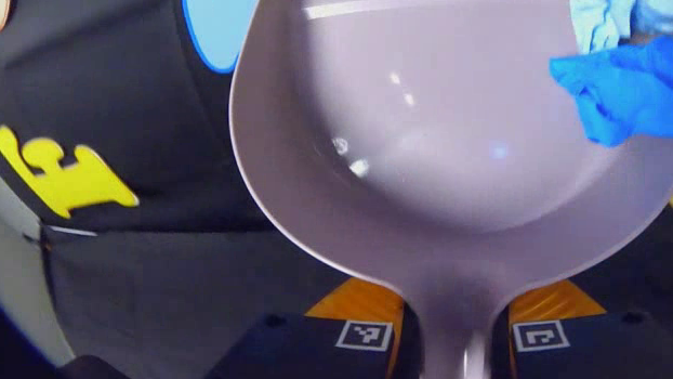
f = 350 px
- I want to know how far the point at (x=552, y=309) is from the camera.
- 83 mm
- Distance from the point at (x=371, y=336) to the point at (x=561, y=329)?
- 48 mm
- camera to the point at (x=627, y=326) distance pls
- 58 mm
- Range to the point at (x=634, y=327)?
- 56 mm
